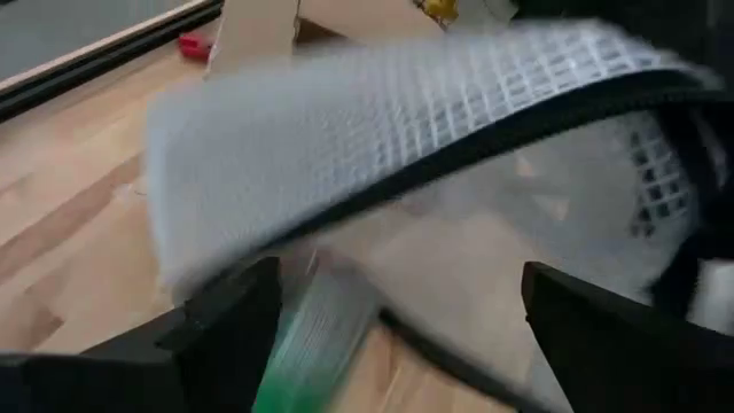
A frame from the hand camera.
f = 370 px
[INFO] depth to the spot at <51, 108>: 16 inches.
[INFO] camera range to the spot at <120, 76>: 18 inches.
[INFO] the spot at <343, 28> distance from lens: 19 inches.
